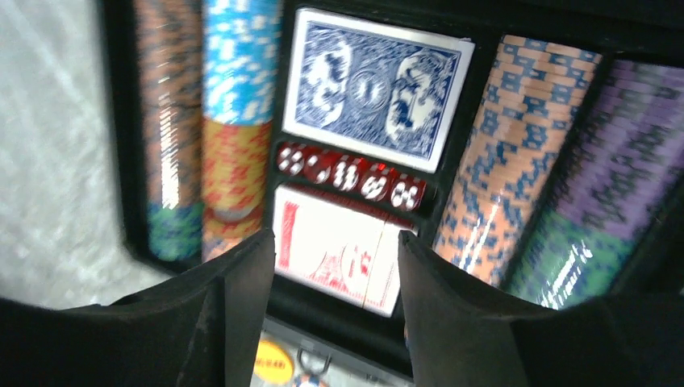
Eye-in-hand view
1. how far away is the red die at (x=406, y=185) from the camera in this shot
19.4 centimeters
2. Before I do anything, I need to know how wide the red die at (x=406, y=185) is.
1.7 centimeters
